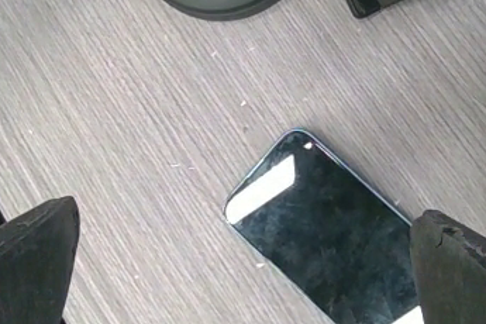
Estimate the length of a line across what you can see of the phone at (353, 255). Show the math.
True size ≈ 6.9 cm
Opposite edges: (312, 300), (395, 210)
Size in the image = √((395 - 312)² + (300 - 210)²) = 122 px
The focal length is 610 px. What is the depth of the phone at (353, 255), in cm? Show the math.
Depth = focal length · true size / size in the image = 610 · 6.9 / 122 = 34.5 cm
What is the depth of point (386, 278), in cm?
33.6
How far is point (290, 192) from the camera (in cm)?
34.5
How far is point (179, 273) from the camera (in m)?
0.370
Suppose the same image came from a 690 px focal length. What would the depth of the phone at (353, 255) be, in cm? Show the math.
Depth = focal length · true size / size in the image = 690 · 6.9 / 122 = 39.0 cm
